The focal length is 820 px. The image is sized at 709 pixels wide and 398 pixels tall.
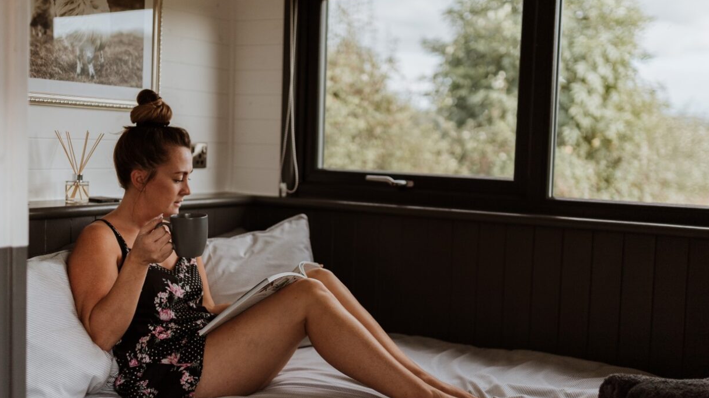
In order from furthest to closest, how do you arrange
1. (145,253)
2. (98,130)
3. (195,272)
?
(98,130)
(195,272)
(145,253)

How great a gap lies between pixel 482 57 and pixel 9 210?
6.32 feet

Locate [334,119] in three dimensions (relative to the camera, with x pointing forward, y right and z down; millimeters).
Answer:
(3401, -82, -330)

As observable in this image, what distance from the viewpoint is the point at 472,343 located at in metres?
2.96

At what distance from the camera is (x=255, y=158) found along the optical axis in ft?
11.4

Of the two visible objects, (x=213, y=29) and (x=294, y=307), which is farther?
(x=213, y=29)

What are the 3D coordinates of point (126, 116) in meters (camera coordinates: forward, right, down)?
(3.02, -0.84, -0.30)

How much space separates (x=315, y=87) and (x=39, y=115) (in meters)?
1.14

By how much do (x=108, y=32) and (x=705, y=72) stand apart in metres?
2.03

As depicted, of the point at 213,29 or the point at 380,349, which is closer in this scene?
the point at 380,349

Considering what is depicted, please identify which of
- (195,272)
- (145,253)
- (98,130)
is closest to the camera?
(145,253)

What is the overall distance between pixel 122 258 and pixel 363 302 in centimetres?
115

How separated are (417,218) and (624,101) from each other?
32.5 inches

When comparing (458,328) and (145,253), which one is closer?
(145,253)

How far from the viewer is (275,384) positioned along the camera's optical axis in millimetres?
2377

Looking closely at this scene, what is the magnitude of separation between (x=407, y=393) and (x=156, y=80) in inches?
64.3

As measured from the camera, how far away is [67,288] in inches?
85.4

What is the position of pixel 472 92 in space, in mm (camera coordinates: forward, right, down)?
(3086, 440, -397)

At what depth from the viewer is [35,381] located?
1.99 m

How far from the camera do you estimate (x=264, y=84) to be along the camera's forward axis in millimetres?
3464

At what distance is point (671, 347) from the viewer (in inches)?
104

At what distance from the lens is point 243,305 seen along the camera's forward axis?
7.47 feet

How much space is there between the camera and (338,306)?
7.46ft
